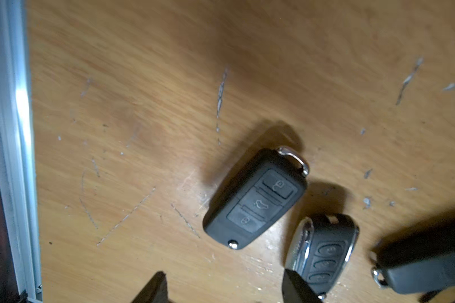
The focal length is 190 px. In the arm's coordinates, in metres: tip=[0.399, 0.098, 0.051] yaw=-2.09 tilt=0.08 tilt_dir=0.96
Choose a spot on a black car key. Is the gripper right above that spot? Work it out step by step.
Black car key: at (267, 187)
Where the gripper would land: (225, 237)
Gap right in the picture ≈ 0.023 m
Gap up in the picture ≈ 0.037 m
Picture right, in the arm's axes = (cos(yaw), sin(yaw)) = (cos(-2.09), sin(-2.09)) = (-0.496, -0.868)
Picture up, in the arm's axes = (-sin(yaw), cos(yaw)) = (0.868, -0.496)
Move = gap right × picture right + gap up × picture up = 0.023 × (-0.496, -0.868) + 0.037 × (0.868, -0.496) = (0.021, -0.038) m
New position = tip + move = (0.399, 0.098) + (0.021, -0.038) = (0.420, 0.060) m
Distance to move = √(0.021² + (-0.038)²) = 0.043 m
Lined up (within 0.02 m)? 0.043 ≥ 0.02, so no
